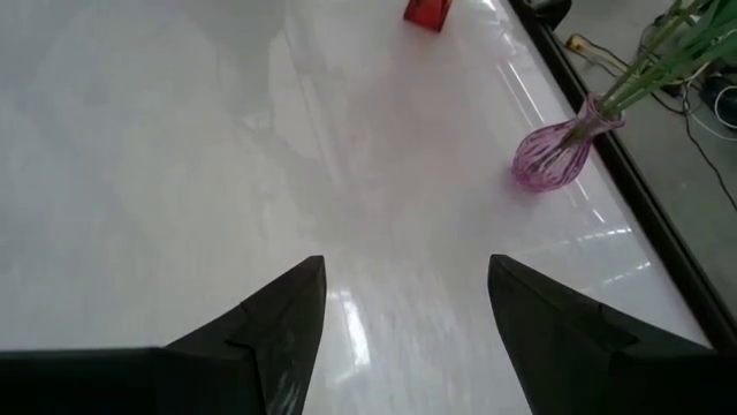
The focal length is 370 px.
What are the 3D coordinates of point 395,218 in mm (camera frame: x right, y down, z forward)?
(20, 8, 339)

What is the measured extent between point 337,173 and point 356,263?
88 millimetres

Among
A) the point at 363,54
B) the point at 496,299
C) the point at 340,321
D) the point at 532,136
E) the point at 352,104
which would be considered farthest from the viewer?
the point at 363,54

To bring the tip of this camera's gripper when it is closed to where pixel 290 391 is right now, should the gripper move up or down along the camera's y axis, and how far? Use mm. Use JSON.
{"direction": "down", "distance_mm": 18}

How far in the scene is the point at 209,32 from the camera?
0.383 metres

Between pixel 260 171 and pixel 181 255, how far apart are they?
95 mm

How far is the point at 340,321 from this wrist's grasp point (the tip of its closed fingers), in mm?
191

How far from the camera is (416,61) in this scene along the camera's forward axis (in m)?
0.444

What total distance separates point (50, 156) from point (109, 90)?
77 mm

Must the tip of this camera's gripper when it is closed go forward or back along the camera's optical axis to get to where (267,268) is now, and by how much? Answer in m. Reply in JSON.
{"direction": "forward", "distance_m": 0.180}

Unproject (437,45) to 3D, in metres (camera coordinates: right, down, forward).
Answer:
(0.080, -0.207, 0.468)

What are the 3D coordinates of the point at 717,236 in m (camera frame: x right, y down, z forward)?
(1.559, 0.123, 1.664)

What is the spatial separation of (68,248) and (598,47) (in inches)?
104.76

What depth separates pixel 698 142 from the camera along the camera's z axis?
6.451 ft

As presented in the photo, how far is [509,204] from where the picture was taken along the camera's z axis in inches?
14.92

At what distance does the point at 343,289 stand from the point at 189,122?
202 mm

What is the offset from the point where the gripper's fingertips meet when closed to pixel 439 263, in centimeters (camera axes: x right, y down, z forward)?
(4.8, 2.9, 22.0)

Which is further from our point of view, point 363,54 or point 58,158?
point 363,54

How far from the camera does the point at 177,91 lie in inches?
13.42

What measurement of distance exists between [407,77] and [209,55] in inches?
8.32

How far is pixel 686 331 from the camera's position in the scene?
0.360m

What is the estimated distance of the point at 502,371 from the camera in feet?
0.977

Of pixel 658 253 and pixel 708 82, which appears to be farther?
pixel 708 82

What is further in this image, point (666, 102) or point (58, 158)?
point (666, 102)

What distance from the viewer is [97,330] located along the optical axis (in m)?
0.243

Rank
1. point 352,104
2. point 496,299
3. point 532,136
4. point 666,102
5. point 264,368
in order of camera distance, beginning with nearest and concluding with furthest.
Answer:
point 264,368, point 496,299, point 532,136, point 352,104, point 666,102

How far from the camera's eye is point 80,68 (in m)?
0.326
